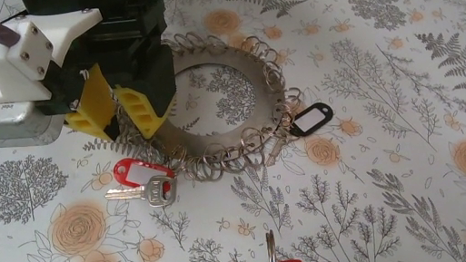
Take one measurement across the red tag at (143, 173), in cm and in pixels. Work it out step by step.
Real size ~ 1.9 cm
Edges: (141, 185), (146, 162)
Size in pixels = sqrt((146 - 141)**2 + (185 - 162)**2) = 24 px
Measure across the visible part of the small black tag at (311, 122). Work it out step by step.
Real size ~ 2.2 cm
Edges: (303, 110), (316, 129)
Size in pixels = sqrt((316 - 303)**2 + (129 - 110)**2) = 23 px
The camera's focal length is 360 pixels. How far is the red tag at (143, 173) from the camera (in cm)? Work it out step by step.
Distance = focal length * real size / size in pixels = 360 * 1.9 / 24 = 28.5 cm
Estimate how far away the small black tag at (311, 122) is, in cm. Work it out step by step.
Distance = focal length * real size / size in pixels = 360 * 2.2 / 23 = 34.4 cm
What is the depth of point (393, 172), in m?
0.31
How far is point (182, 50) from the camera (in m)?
0.36
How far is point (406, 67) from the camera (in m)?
0.37
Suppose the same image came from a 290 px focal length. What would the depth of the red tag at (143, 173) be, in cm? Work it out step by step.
Distance = focal length * real size / size in pixels = 290 * 1.9 / 24 = 23.0 cm
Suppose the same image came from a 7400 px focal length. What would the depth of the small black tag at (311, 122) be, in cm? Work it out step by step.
Distance = focal length * real size / size in pixels = 7400 * 2.2 / 23 = 707.8 cm
